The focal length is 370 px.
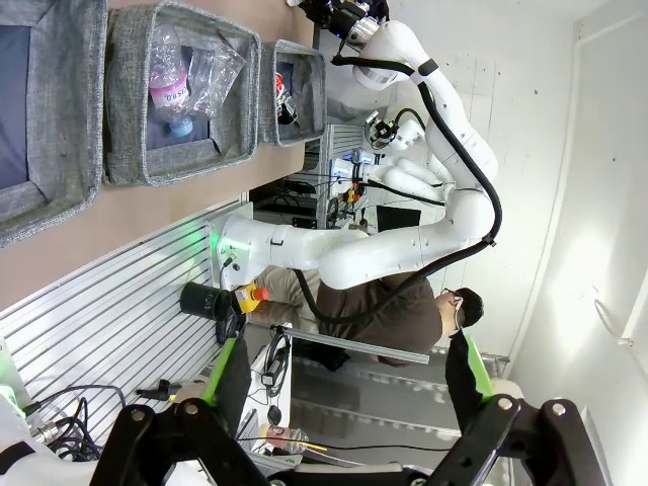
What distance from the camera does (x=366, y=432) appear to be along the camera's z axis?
10.649 ft

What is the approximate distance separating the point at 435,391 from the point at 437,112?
12.004ft

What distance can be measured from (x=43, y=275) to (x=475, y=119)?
3530 millimetres

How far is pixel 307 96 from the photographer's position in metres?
0.888

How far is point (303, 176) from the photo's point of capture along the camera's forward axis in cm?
204.7

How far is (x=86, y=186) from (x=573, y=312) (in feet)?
10.527

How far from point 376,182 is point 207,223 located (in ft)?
4.561

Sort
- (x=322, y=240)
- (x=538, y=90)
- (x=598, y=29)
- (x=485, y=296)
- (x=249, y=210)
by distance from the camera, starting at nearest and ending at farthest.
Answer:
(x=322, y=240) → (x=249, y=210) → (x=598, y=29) → (x=538, y=90) → (x=485, y=296)

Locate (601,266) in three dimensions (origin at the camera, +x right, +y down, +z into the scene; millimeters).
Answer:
(2005, 133, 2150)

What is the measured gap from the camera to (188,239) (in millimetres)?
834

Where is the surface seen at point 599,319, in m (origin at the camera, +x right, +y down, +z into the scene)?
(1.922, 0.500, 2.051)

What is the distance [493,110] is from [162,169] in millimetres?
3359

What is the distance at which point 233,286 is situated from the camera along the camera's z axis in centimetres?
102.8

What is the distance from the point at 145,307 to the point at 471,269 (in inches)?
138.42

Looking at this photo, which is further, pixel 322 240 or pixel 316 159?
pixel 316 159

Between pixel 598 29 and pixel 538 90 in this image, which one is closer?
pixel 598 29

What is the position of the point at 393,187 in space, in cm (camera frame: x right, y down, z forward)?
(37.3, -34.2, 202.7)

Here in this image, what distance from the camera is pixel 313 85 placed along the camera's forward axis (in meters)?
0.871

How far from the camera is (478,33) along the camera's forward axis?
9.269 ft

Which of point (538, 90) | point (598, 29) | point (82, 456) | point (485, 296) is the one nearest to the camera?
point (82, 456)

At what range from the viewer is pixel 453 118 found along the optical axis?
2.188ft

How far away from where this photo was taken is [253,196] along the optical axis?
7.713ft

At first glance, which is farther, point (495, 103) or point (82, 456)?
point (495, 103)
